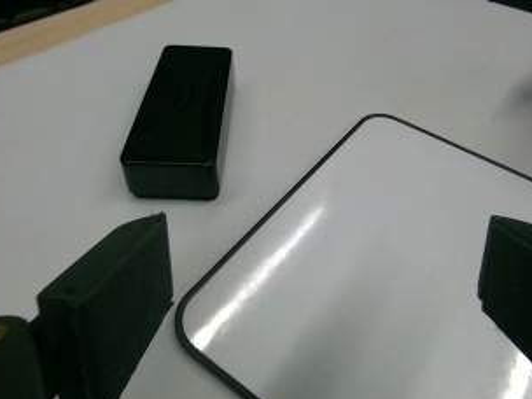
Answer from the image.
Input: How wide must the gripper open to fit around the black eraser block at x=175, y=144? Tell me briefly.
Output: About 5.0 cm across.
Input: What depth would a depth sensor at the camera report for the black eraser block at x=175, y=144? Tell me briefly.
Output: Roughly 20.1 cm.
